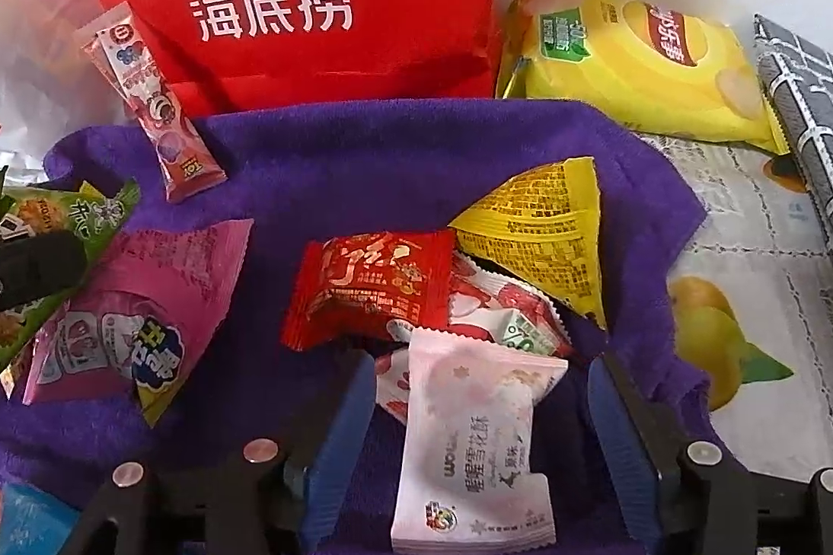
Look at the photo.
Sweeping the red square foil packet at pixel [378, 286] farther from the pink packet at pixel [153, 303]: fingers go on which side of the red square foil packet at pixel [378, 286], left or right, in the camera view?
[A] left
[B] right
Answer: A
Suppose a half-photo thumbnail must include the pink packet at pixel [153, 303]. Which half, left or right, should it show?
[A] left
[B] right
Answer: A
